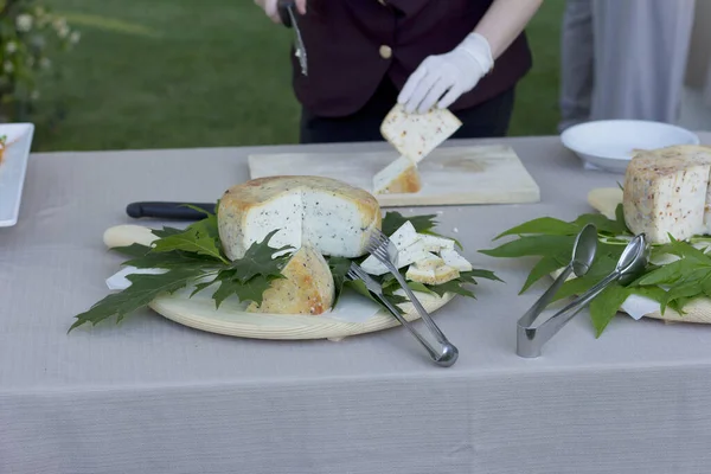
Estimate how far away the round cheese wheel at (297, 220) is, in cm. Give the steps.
Edge pixels: (217, 219), (381, 214)
Real span ≈ 21.9 cm
Span in pixels = √((381 - 217)² + (219 - 214)²) = 164 px
Focal length ≈ 1630 px
Depth = focal length × real span / span in pixels = 1630 × 21.9 / 164 = 217.7 cm
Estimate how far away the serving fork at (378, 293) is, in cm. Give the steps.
Edge pixels: (350, 267), (439, 354)
Real span ≈ 15.8 cm
Span in pixels = √((439 - 350)² + (354 - 267)²) = 124 px
Depth = focal length × real span / span in pixels = 1630 × 15.8 / 124 = 207.7 cm
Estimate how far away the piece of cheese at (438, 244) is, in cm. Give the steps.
Edge pixels: (418, 235), (454, 241)
Real span ≈ 4.9 cm
Span in pixels = √((454 - 418)² + (241 - 235)²) = 36 px
Depth = focal length × real span / span in pixels = 1630 × 4.9 / 36 = 221.9 cm
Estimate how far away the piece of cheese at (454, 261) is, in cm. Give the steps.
Edge pixels: (442, 249), (468, 271)
Real span ≈ 4.5 cm
Span in pixels = √((468 - 442)² + (271 - 249)²) = 34 px
Depth = focal length × real span / span in pixels = 1630 × 4.5 / 34 = 215.7 cm
